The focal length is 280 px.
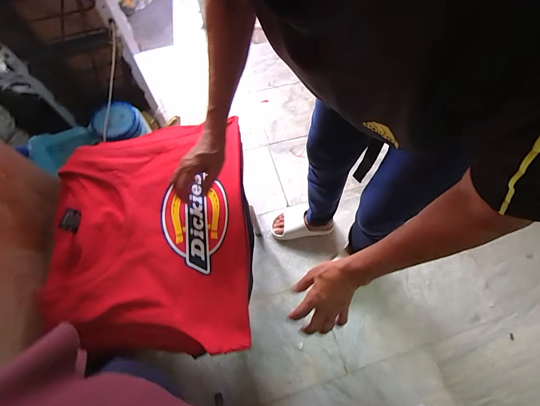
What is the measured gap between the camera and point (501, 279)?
1.01 meters

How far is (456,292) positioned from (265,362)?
0.72 meters

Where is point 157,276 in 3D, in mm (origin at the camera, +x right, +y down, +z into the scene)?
(-206, 134, 509)

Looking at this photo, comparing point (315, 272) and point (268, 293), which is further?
point (268, 293)

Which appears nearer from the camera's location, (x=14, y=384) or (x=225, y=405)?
(x=14, y=384)

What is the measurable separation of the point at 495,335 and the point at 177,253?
1.09 m

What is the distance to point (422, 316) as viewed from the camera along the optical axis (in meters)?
0.97

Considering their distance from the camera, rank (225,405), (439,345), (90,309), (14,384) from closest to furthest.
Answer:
(14,384) < (90,309) < (225,405) < (439,345)

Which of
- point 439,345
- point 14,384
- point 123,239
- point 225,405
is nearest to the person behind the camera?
point 14,384

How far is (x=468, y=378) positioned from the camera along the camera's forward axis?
89.3cm

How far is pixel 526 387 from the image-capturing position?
883mm

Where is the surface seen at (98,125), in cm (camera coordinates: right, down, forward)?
(-46.2, -20.9, 74.9)

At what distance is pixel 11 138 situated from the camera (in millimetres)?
865

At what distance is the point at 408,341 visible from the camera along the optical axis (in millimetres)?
940

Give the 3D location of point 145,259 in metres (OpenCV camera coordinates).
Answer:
(-0.231, 0.103, 0.514)

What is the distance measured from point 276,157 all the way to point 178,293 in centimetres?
80.4

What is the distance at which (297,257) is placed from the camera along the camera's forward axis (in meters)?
1.03

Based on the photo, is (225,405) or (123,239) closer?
(123,239)

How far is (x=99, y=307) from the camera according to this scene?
1.528 feet

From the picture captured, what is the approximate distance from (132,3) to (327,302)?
8.827 feet

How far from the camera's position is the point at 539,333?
0.95 metres

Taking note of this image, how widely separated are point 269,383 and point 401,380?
16.82 inches

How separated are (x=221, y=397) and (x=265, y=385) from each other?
5.45 inches
